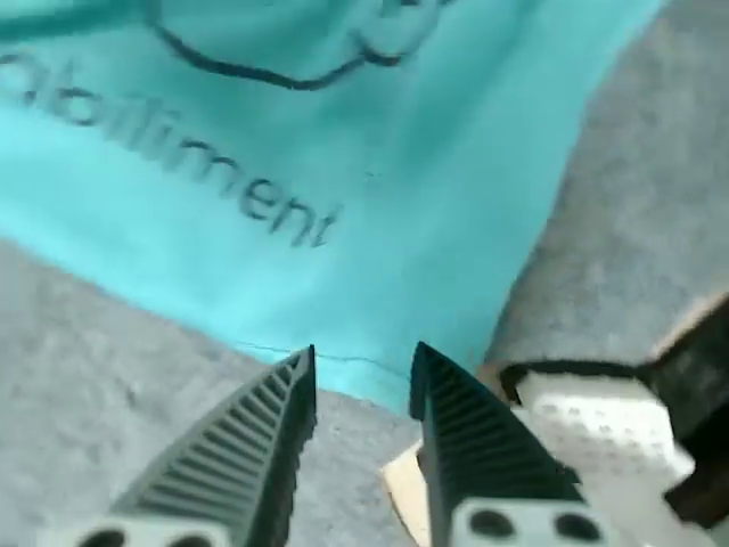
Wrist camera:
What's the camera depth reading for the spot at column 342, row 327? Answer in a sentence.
It's about 20.0 centimetres away.
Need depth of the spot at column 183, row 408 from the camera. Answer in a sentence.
Its depth is about 21.1 centimetres.
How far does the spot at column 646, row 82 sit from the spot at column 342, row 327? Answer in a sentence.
It's about 13.5 centimetres.
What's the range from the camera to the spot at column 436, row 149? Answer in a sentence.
I'd estimate 17.5 centimetres.
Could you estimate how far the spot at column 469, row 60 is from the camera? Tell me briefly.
Approximately 16.4 centimetres.
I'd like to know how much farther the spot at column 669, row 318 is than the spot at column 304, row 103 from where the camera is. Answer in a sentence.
The spot at column 669, row 318 sits 4.3 centimetres further back.
